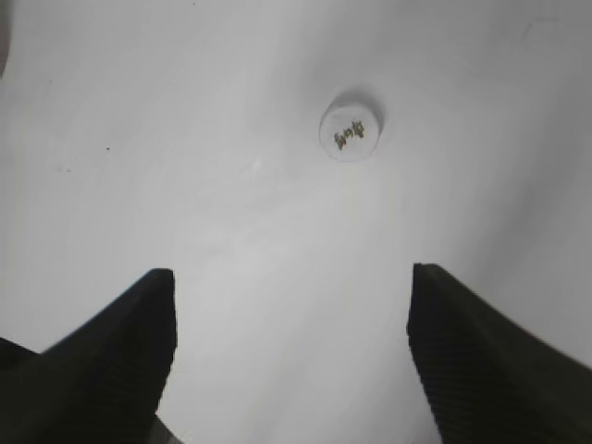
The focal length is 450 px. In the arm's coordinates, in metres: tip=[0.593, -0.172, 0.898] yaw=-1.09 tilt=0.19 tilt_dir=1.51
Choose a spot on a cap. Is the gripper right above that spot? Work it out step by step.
Cap: at (350, 135)
Where the gripper would land: (327, 177)
Gap right in the picture ≈ 0.011 m
Gap up in the picture ≈ 0.026 m
Picture right, in the arm's axes = (cos(yaw), sin(yaw)) = (cos(-1.09), sin(-1.09)) = (0.462, -0.887)
Picture up, in the arm's axes = (-sin(yaw), cos(yaw)) = (0.887, 0.462)
Move = gap right × picture right + gap up × picture up = 0.011 × (0.462, -0.887) + 0.026 × (0.887, 0.462) = (0.028, 0.002) m
Goal = tip + move = (0.593, -0.172) + (0.028, 0.002) = (0.621, -0.170) m
Length of the move = √(0.028² + 0.002²) = 0.028 m
Lined up (within 0.02 m)? 0.028 ≥ 0.02, so no
